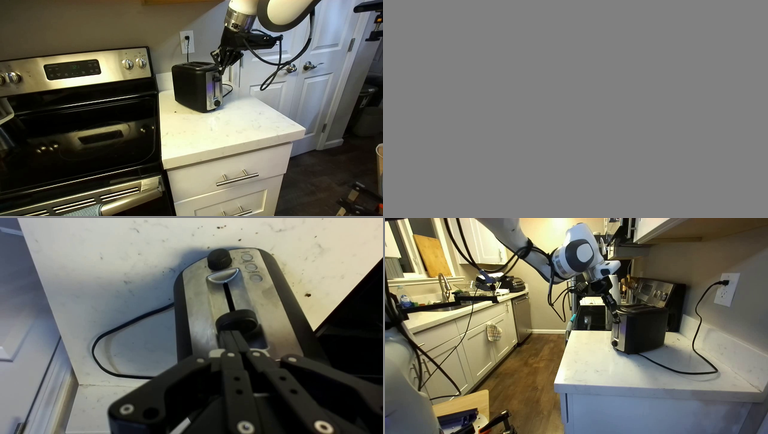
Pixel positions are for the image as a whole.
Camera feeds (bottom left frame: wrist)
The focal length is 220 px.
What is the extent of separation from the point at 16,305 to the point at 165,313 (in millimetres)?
560

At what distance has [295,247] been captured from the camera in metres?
0.298

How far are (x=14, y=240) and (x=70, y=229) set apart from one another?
0.843 m

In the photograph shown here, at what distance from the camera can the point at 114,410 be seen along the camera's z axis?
0.083 m

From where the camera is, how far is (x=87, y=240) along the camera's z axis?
268mm

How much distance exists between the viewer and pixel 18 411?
1.561 feet

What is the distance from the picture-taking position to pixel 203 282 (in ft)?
0.829

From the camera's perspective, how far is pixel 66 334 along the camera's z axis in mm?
390

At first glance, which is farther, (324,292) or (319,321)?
(319,321)

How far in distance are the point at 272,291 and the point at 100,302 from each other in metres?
0.253

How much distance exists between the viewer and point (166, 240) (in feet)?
0.906

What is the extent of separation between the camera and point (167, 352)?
44.9 centimetres

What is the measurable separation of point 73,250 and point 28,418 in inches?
15.90

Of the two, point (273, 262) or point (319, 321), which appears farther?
point (319, 321)

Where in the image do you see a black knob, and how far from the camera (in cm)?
(219,259), 25.0 cm

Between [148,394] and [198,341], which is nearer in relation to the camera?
[148,394]

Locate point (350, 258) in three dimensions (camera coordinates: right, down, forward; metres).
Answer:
(0.230, -0.098, 0.319)

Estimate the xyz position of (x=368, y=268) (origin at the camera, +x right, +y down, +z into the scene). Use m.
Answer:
(0.269, -0.088, 0.335)
